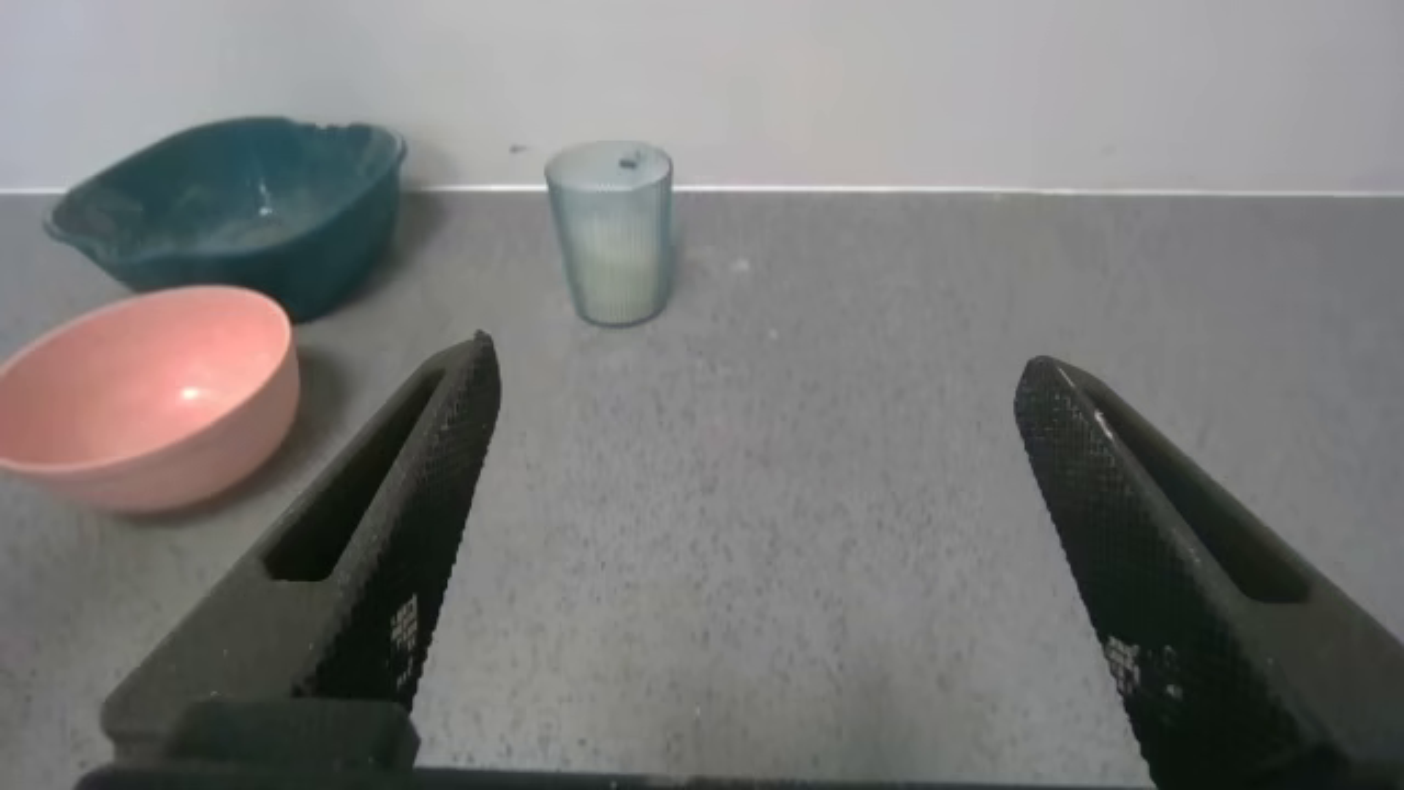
Width of the ribbed pale blue-green cup at pixel [626, 281] greater than 40 mm?
Yep.
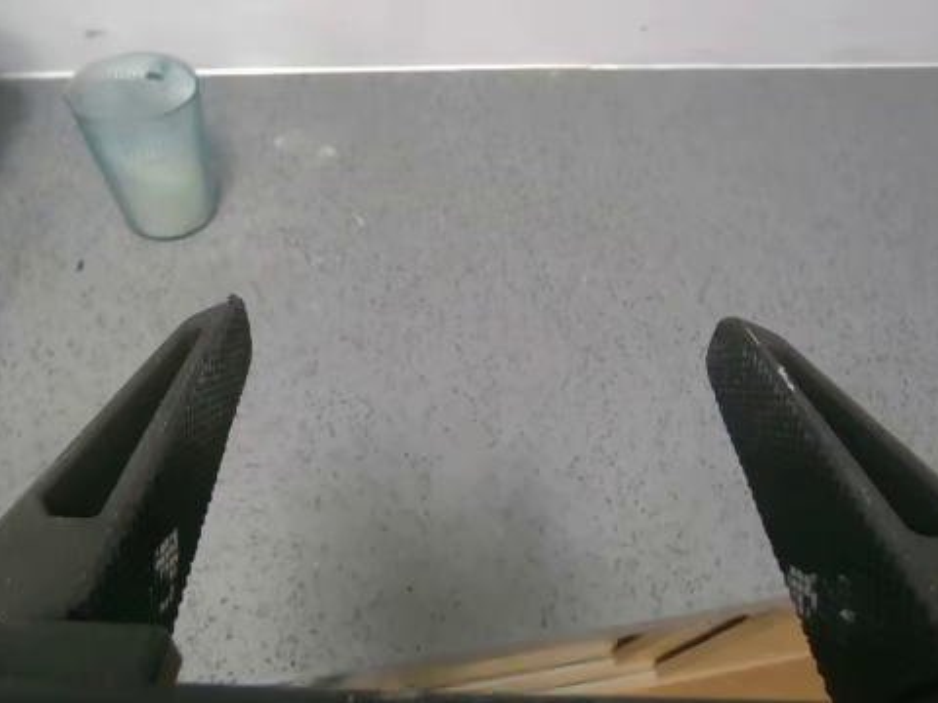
Width of the ribbed translucent cup at pixel [131, 96] greater than 60 mm?
Yep.
